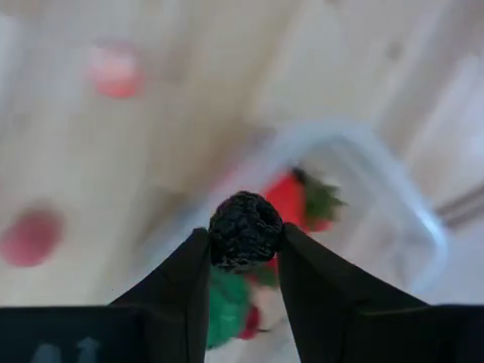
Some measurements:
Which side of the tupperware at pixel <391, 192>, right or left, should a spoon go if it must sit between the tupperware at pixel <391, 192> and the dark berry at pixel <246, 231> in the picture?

left

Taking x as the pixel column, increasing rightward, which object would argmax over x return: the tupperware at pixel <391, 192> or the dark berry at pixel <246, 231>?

the tupperware

